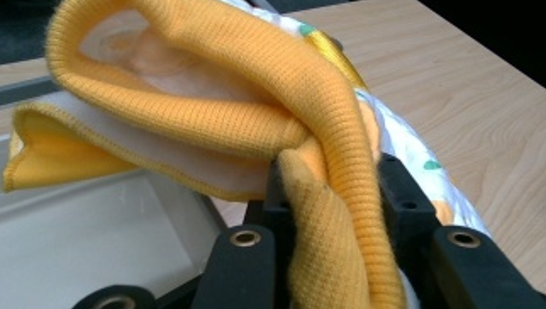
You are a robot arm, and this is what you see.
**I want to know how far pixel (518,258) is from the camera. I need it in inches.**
Estimated at 12.0 inches.

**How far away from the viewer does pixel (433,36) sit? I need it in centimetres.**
I'd estimate 54.3 centimetres.

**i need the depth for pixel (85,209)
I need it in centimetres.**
The depth is 28.6 centimetres.

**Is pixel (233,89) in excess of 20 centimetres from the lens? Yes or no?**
No

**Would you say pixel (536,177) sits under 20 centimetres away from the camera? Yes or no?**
No

